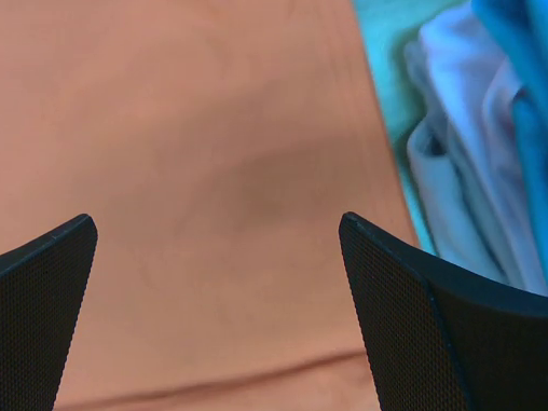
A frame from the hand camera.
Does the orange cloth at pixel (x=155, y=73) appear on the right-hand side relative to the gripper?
No
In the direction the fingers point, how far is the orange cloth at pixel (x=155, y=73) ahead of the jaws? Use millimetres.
100 millimeters
